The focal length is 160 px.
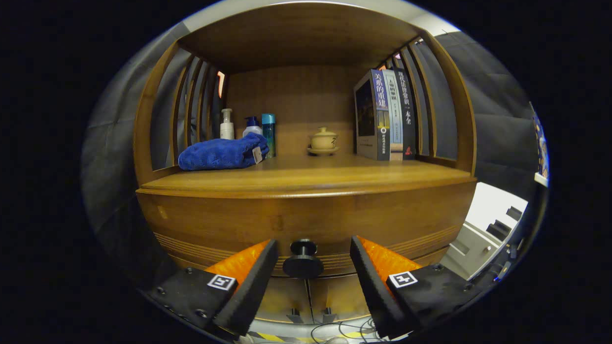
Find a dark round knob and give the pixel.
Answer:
(302, 260)

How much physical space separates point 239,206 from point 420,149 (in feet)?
1.327

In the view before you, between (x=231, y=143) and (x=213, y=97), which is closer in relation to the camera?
(x=231, y=143)

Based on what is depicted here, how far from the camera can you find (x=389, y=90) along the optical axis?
11.84 inches

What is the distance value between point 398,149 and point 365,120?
13.3 cm

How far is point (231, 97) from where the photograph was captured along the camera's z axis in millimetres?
507

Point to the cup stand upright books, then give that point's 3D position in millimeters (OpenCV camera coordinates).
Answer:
(386, 115), at (182, -151, 316)

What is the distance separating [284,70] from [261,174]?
0.532 meters

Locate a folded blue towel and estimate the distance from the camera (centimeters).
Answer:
(223, 153), 27.5 centimeters

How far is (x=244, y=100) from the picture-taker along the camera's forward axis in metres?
0.514

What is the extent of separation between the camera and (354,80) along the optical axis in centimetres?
50.7

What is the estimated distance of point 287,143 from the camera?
0.552 meters

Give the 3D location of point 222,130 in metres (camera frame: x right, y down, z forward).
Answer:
(-0.275, -0.159, 0.470)

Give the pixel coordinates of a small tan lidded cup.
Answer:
(324,140)

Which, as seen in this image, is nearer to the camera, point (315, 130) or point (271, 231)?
point (271, 231)

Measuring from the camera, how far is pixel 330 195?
0.484 feet

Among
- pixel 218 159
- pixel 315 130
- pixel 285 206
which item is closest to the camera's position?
pixel 285 206

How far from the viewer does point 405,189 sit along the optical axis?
0.148 meters

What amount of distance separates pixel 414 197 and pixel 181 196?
0.890ft

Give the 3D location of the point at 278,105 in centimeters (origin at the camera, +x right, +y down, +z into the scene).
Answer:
(-10.1, -27.2, 52.5)

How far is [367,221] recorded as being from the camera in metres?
0.152

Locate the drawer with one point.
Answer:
(309, 226)
